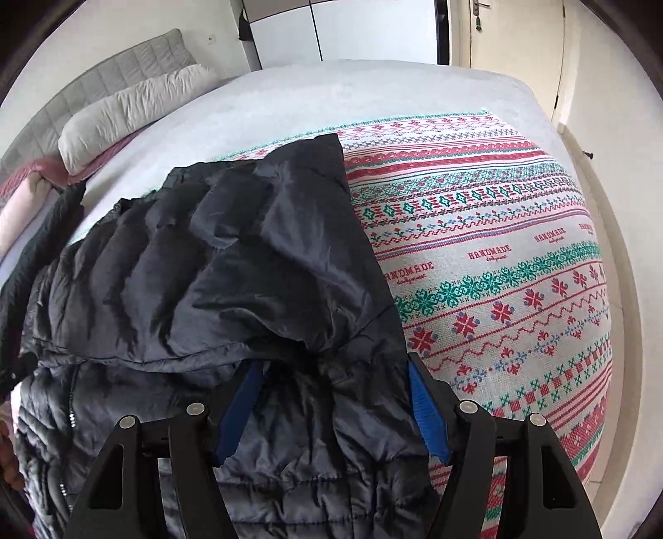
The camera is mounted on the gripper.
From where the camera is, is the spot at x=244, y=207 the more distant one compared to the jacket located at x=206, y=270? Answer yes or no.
Yes

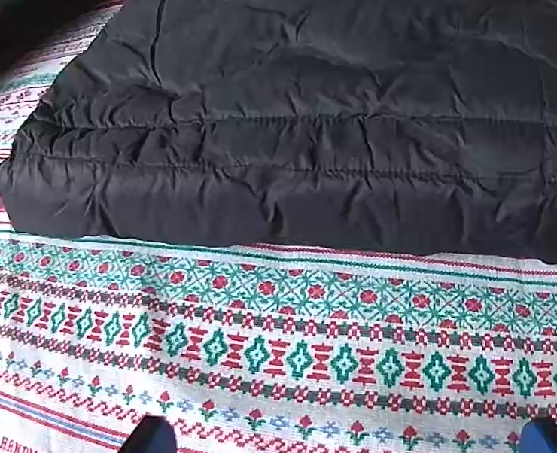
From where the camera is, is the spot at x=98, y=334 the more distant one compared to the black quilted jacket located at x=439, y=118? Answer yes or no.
Yes

